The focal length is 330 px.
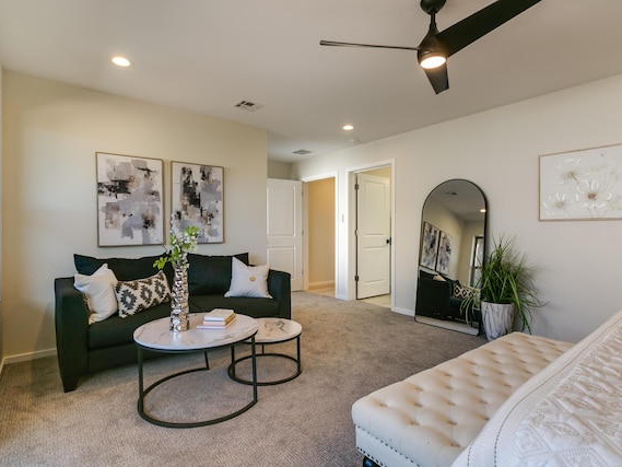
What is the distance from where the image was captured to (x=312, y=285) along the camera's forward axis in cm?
644

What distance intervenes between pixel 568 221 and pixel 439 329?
172cm

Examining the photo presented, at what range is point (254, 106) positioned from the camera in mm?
3554

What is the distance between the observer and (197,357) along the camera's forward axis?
2.95 metres

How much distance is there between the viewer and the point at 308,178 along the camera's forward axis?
19.8ft

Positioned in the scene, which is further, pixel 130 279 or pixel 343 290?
pixel 343 290

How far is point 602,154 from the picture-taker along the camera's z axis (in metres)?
3.03

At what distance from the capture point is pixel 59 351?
2.27 m

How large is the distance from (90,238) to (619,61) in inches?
189

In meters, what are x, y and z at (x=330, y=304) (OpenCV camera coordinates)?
(0.29, 1.08, 5.04)

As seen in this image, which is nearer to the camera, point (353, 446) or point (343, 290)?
point (353, 446)

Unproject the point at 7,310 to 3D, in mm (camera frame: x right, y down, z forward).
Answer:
(-2578, 648, 2722)

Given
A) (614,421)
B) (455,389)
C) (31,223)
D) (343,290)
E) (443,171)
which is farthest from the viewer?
(343,290)

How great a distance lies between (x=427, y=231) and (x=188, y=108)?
3232mm

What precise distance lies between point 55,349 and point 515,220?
468cm

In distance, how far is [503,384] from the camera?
1.59m

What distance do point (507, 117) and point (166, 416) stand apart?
411cm

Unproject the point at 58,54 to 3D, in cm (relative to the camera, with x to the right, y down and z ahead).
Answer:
(-195, -138, 248)

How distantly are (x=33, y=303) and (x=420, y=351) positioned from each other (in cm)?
353

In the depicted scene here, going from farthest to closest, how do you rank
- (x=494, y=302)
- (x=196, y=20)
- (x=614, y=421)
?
1. (x=494, y=302)
2. (x=196, y=20)
3. (x=614, y=421)

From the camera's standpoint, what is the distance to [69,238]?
300 centimetres

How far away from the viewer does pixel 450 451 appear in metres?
1.13

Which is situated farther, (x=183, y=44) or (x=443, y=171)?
(x=443, y=171)
